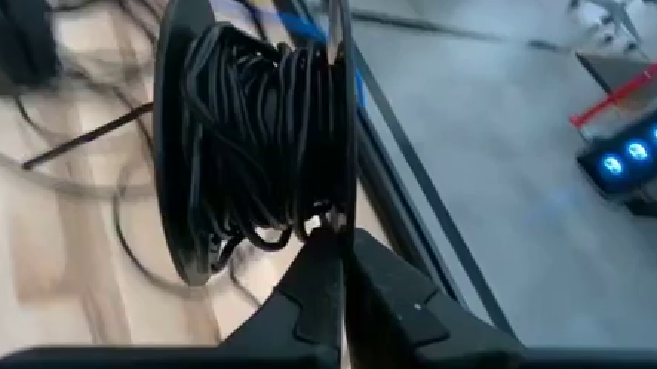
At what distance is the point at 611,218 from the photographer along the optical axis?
2376mm

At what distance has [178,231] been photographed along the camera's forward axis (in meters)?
0.100

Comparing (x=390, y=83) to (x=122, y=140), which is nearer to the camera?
(x=122, y=140)

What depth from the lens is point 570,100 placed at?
2.850 m

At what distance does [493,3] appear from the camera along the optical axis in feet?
9.879

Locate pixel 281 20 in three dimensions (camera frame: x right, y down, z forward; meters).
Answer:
(-0.041, -0.139, 0.397)

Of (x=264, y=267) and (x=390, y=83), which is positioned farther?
(x=390, y=83)

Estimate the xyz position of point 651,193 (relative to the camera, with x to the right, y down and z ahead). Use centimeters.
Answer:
(171.3, 4.4, 264.2)

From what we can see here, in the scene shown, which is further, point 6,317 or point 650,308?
point 650,308

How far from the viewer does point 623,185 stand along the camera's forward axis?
2396mm

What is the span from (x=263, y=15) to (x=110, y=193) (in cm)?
21.5

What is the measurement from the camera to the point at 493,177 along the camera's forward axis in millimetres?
2015

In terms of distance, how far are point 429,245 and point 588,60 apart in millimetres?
3534

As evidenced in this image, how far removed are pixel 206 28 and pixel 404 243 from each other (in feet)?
0.827

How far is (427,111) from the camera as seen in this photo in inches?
79.01

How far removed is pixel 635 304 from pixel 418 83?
1.293 m

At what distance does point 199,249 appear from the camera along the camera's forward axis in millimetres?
105

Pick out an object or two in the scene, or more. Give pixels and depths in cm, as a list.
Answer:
- black spool (254, 144): 10.3 cm
